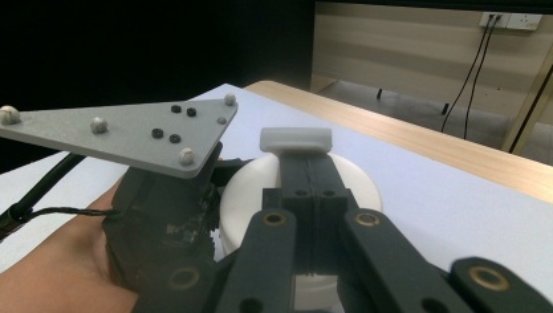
**Question:** Does pixel x=394, y=113 lie farther from the camera than pixel x=125, y=218? True or false?
**Answer:** true

**Question:** Does pixel x=318, y=85 lie farther from the camera than pixel x=251, y=130? True or false?
**Answer:** true

**Question:** Does pixel x=84, y=93 lie farther from the camera than pixel x=395, y=59? True or false?
**Answer:** false

**Question:** Could you estimate how far pixel x=20, y=293 is from the camera, in centimetres? Digits only.
**Answer:** 13.2

